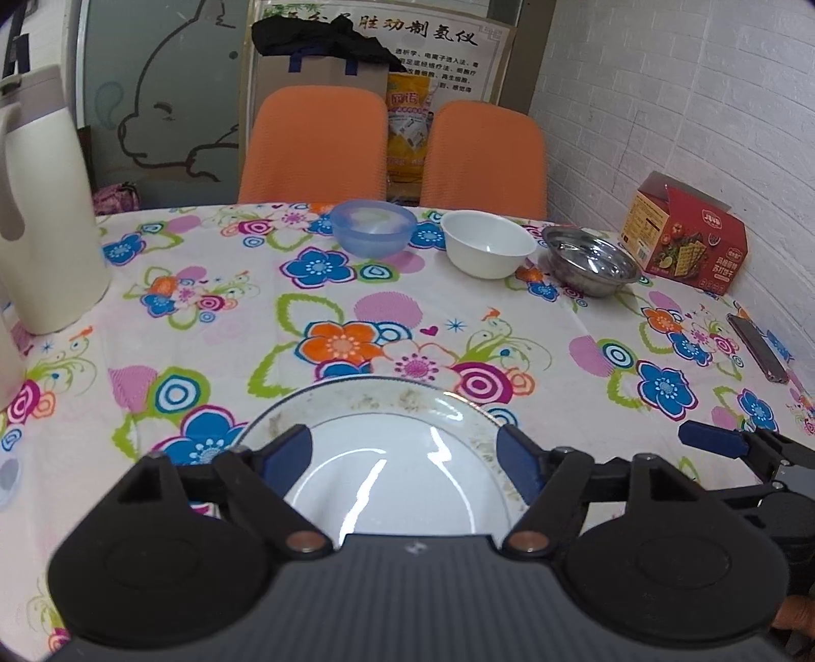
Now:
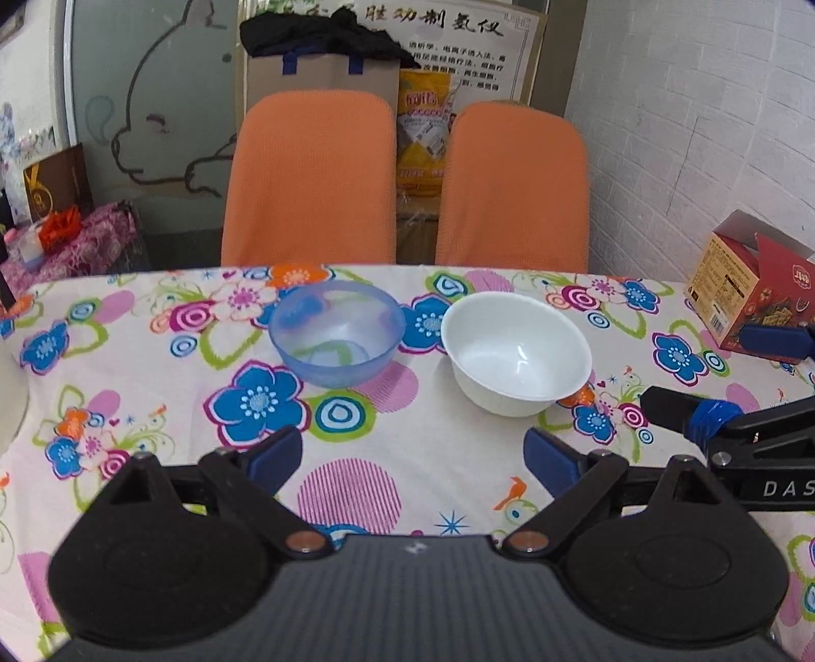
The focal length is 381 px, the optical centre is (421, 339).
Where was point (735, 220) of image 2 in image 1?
[653, 179]
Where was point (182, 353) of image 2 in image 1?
[253, 245]
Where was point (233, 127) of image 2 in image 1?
[235, 117]
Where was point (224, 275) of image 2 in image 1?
[274, 207]
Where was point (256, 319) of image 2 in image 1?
[306, 228]
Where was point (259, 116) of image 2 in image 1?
[275, 104]
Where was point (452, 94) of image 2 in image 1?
[430, 95]
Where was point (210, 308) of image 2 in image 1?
[269, 223]
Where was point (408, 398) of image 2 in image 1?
[419, 268]
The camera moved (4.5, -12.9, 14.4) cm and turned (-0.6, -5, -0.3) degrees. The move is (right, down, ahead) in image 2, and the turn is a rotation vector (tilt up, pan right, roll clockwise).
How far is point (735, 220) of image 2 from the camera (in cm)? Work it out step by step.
Match in image 1: (653, 179)
Lens distortion: too large to triangulate
Depth ≈ 35.4 cm
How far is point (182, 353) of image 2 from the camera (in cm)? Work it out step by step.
Match in image 1: (253, 245)
Lens distortion: too large to triangulate
Depth ≈ 28.1 cm
